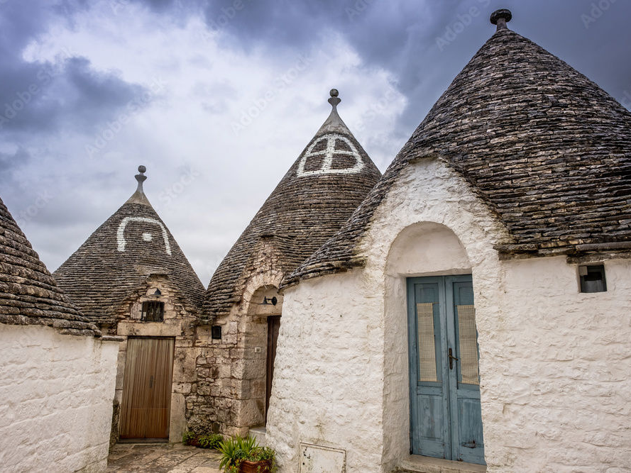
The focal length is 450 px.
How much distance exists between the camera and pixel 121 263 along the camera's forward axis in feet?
35.5

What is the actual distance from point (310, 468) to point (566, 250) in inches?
144

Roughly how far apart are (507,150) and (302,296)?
314 centimetres

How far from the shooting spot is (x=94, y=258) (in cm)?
1105

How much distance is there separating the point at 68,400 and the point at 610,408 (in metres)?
5.58

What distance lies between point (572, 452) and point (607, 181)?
2632 mm

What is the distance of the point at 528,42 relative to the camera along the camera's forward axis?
7.43 meters

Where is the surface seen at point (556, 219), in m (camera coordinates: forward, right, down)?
(4.49, 2.38, -0.17)

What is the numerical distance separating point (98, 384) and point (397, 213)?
14.5 ft

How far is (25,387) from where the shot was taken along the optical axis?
4647mm

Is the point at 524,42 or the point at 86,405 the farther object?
the point at 524,42

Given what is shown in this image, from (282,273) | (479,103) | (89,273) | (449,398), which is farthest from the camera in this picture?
(89,273)

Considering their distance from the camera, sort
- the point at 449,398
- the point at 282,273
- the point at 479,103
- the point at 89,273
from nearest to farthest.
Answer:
the point at 449,398, the point at 479,103, the point at 282,273, the point at 89,273

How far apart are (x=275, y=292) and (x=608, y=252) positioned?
6.20 m

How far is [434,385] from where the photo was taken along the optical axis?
17.2 ft

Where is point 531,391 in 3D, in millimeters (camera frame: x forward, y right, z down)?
(4152, 1971, 1421)

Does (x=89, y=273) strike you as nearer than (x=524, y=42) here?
No

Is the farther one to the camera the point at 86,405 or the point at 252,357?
the point at 252,357

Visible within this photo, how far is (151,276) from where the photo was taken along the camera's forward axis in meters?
9.66

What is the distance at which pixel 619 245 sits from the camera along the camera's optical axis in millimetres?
3992

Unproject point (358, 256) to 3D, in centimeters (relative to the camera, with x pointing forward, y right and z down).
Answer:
(542, 52, 24)

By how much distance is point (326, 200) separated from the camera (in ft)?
33.7

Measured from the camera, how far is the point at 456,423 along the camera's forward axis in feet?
16.4
